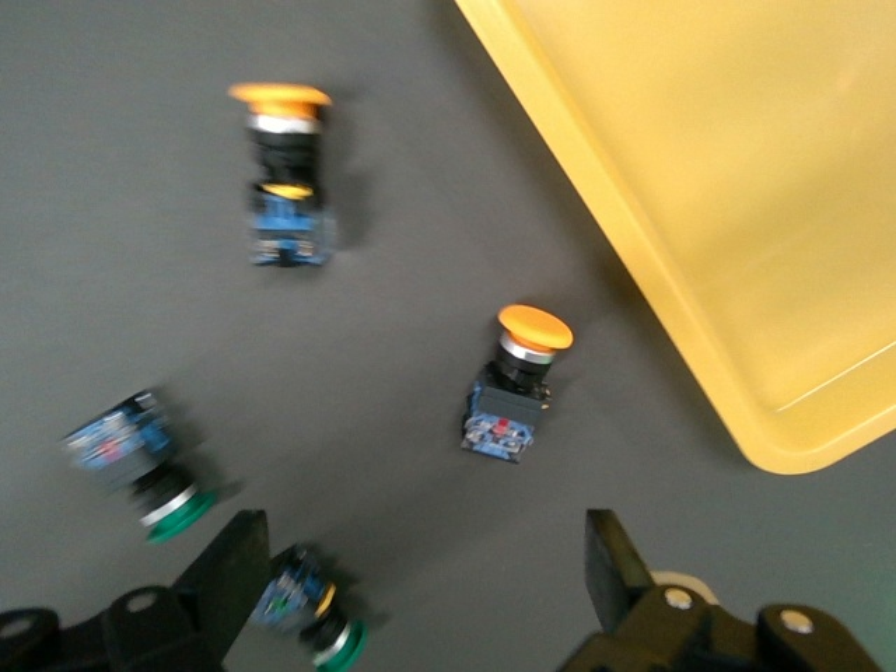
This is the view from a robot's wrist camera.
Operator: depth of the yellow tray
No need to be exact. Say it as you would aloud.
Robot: ten inches
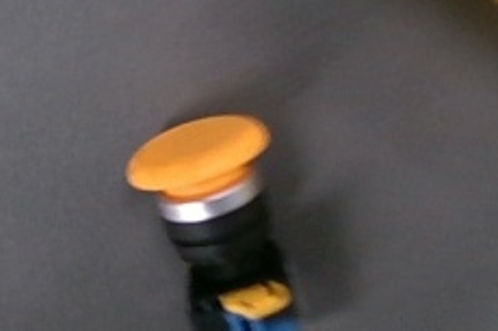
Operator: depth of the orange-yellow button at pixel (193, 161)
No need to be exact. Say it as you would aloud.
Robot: eight inches
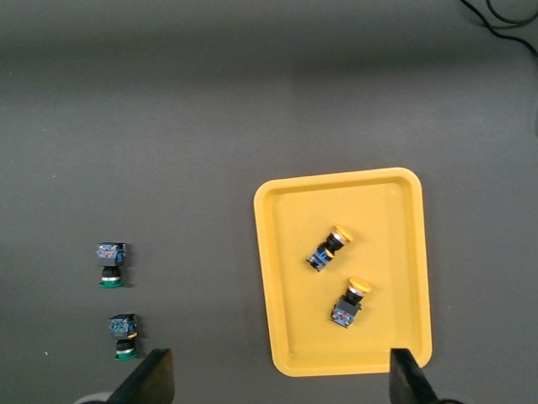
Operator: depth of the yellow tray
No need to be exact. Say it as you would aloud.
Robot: twenty-four inches
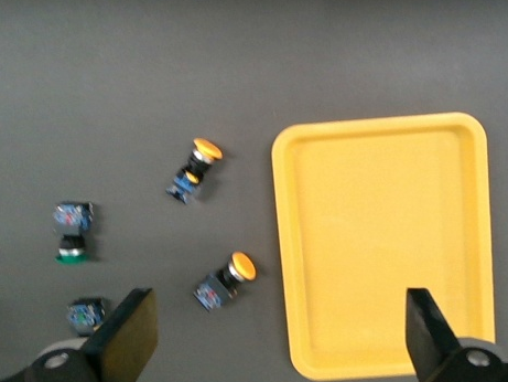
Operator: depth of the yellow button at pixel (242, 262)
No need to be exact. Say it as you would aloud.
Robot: twenty-two inches
